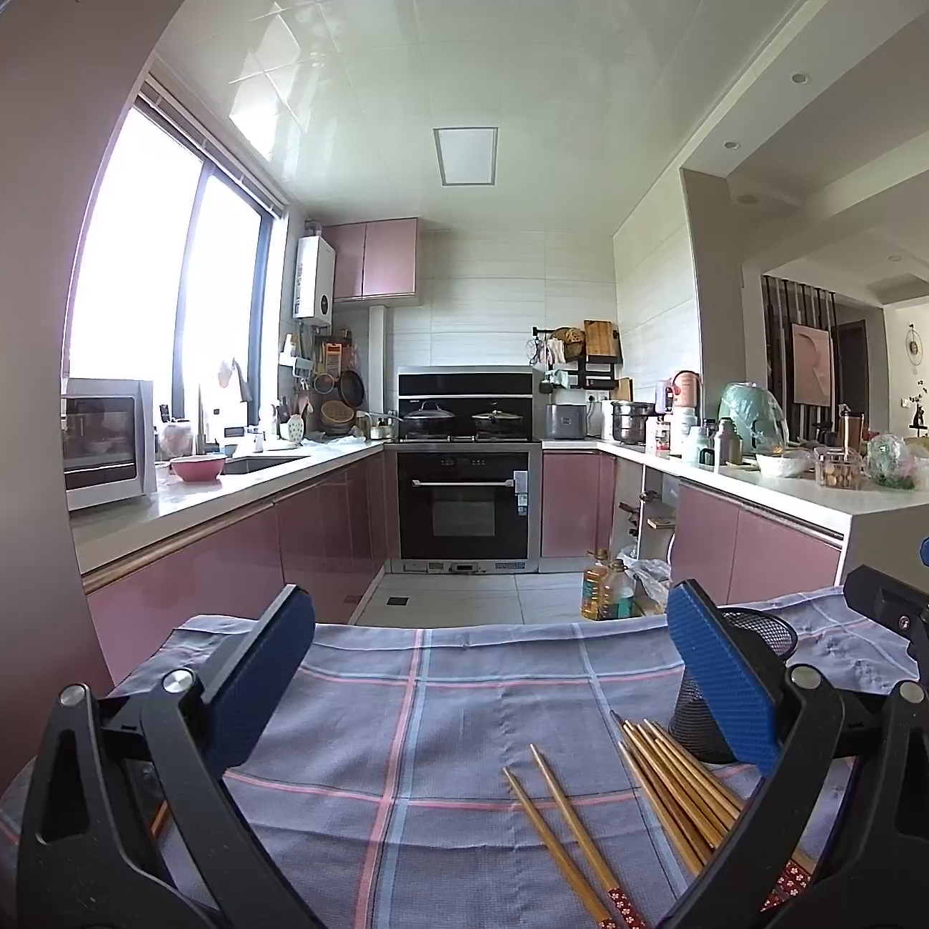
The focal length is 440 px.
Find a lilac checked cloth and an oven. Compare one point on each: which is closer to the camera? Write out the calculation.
Lilac checked cloth: pixel (373, 788), depth: about 22.8 cm
Oven: pixel (469, 514), depth: about 250.2 cm
Depths: 22.8 < 250.2
Closer to the camera: lilac checked cloth
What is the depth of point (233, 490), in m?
0.876
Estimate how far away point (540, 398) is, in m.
2.935
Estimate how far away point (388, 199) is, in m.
2.264
